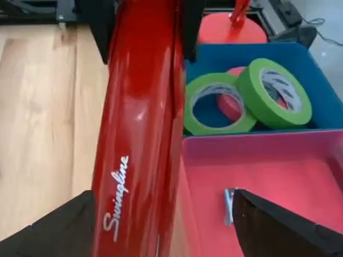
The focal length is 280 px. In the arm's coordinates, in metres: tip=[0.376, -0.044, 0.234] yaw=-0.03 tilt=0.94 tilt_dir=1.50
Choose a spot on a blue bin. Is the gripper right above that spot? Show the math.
Blue bin: pixel (320, 93)
Going straight down, the gripper lands at: (161, 219)
Offset right in the picture: about 0.279 m
Offset up in the picture: about 0.268 m
Picture right, in the arm's axes = (cos(yaw), sin(yaw)) = (cos(-0.03), sin(-0.03)) = (1.000, -0.030)
Picture up, in the arm's axes = (-sin(yaw), cos(yaw)) = (0.030, 1.000)
Move = offset right * picture right + offset up * picture up = 0.279 * (1.000, -0.030) + 0.268 * (0.030, 1.000) = (0.287, 0.260) m
Goal = tip + move = (0.376, -0.044) + (0.287, 0.260) = (0.663, 0.216) m
Length of the move = sqrt(0.287^2 + 0.260^2) = 0.387 m
Lined up (within 0.02 m)? 0.387 >= 0.02, so no
